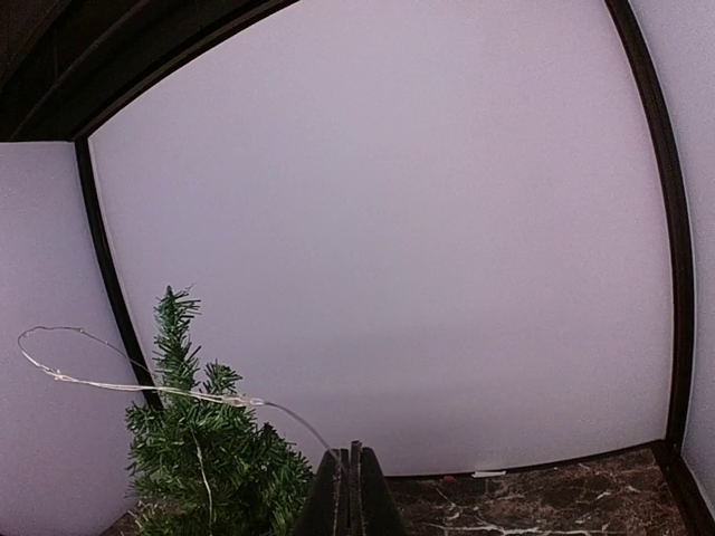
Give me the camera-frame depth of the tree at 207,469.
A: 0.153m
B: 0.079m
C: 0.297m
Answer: C: 0.297m
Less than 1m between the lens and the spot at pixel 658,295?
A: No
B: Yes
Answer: B: Yes
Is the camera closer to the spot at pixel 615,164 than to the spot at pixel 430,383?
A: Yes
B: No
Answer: A: Yes
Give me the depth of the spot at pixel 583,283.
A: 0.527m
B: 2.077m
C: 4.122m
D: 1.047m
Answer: A: 0.527m
